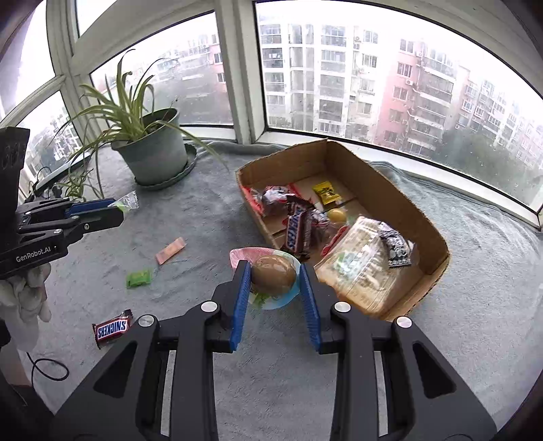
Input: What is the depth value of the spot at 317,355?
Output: Roughly 177 mm
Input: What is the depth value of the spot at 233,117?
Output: Roughly 366 mm
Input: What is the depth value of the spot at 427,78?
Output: Roughly 224 mm
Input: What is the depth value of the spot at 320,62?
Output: Roughly 289 mm
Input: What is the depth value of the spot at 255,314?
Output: Roughly 212 mm
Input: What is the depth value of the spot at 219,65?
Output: Roughly 345 mm
